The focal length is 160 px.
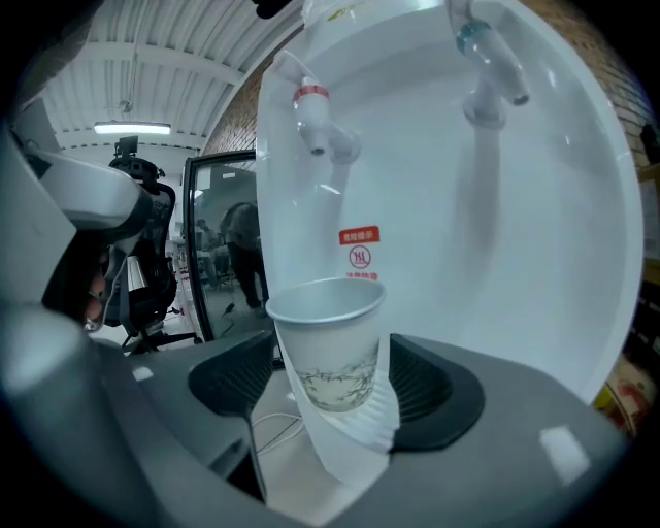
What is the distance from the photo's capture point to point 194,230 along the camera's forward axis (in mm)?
523

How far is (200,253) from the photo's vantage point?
0.54 metres

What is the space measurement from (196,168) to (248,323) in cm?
72.6

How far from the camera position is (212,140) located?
1449 mm

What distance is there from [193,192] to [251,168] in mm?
273

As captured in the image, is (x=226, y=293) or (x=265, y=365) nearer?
(x=265, y=365)

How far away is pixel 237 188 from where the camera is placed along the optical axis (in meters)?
0.57

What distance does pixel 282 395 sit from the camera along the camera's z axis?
0.53 metres

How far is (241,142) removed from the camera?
95.8 cm

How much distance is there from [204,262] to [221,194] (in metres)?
0.29

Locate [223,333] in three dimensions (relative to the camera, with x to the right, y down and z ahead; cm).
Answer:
(-48.6, 32.9, 58.3)

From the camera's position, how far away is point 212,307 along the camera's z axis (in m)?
0.57

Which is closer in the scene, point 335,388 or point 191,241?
point 335,388

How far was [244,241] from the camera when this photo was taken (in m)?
0.60

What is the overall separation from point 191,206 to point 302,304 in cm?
74.3

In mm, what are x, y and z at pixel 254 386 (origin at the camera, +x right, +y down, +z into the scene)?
(-39, 64, 62)

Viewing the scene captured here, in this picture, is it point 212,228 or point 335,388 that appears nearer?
point 335,388
